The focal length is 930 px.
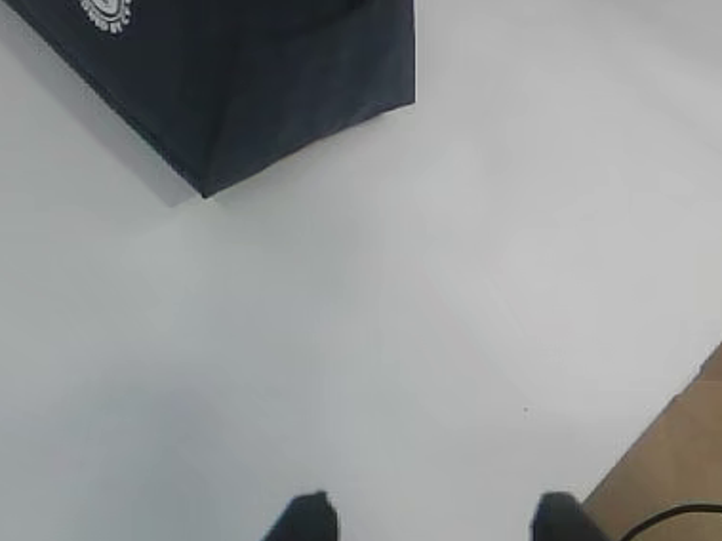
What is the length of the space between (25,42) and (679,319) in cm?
33.0

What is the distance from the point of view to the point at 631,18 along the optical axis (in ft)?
1.640

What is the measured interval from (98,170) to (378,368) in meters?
0.155

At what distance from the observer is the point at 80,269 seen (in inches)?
15.97

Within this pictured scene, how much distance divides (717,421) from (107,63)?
3.367 feet

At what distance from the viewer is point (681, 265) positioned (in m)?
0.428

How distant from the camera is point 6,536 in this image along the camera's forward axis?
35.1 cm

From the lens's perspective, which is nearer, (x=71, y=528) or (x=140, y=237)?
(x=71, y=528)

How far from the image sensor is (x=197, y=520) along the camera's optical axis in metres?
0.358

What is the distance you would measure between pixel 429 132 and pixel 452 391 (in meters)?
0.134

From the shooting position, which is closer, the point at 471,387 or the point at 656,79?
the point at 471,387

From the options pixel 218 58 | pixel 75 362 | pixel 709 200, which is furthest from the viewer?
pixel 709 200

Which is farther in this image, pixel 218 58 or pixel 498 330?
pixel 498 330

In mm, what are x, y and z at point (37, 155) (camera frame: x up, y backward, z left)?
(51, -432, 143)

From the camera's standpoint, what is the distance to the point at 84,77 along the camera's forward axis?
0.421 m

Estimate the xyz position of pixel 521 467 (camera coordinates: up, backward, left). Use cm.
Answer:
(-8.0, -37.5, -6.5)

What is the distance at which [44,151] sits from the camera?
43.3 cm

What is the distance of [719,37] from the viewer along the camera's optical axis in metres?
0.498

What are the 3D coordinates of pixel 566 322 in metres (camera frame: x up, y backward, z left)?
(-0.023, -0.409, -0.091)

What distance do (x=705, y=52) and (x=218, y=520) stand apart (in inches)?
13.53

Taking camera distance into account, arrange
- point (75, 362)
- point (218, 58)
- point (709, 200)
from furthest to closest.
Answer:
point (709, 200) > point (75, 362) > point (218, 58)

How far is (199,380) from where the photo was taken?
0.385 meters

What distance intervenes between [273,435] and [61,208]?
13.9 cm
